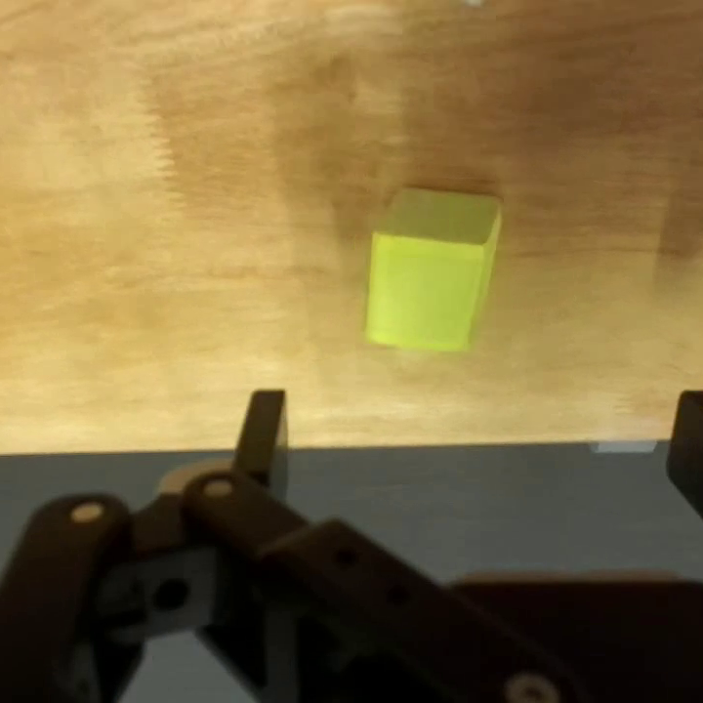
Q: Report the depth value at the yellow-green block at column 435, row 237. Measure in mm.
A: 175 millimeters.
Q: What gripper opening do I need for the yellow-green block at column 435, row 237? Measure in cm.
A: 3.0 centimeters.
